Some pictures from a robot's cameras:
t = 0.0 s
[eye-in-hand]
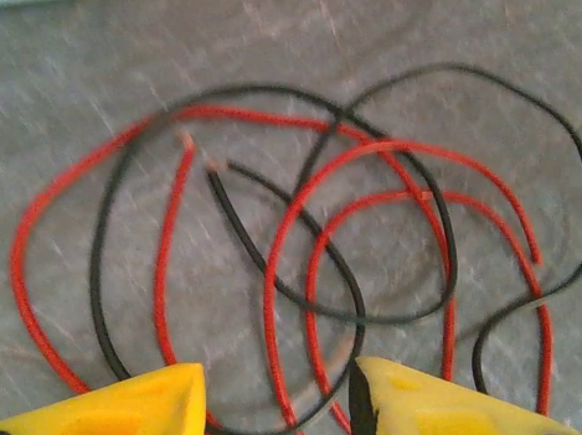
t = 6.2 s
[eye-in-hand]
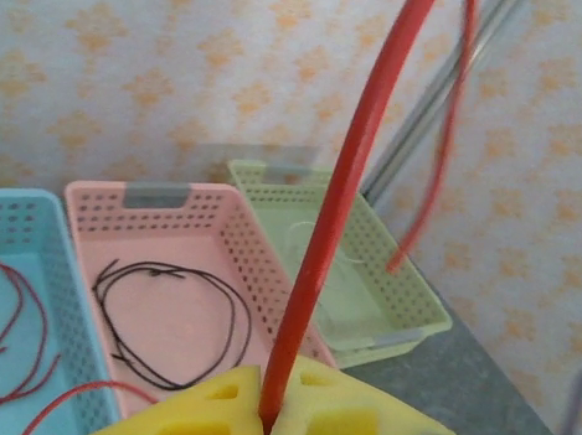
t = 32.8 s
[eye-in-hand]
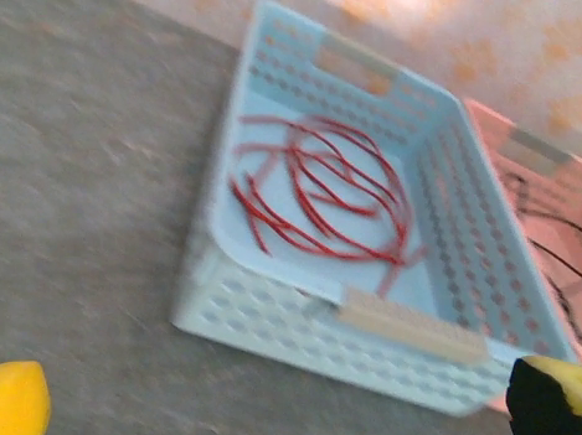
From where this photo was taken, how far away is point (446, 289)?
15in
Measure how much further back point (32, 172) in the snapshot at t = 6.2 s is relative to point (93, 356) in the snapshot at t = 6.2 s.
7in
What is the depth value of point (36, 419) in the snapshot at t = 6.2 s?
15in
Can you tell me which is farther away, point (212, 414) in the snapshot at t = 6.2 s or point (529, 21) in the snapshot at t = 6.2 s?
point (529, 21) in the snapshot at t = 6.2 s
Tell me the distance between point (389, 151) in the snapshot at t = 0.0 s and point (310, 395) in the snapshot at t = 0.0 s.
4in
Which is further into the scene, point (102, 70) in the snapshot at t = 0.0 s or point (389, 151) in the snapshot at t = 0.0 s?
point (389, 151) in the snapshot at t = 0.0 s
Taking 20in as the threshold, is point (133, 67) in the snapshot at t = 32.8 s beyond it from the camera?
nope
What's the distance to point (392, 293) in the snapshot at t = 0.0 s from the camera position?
7in
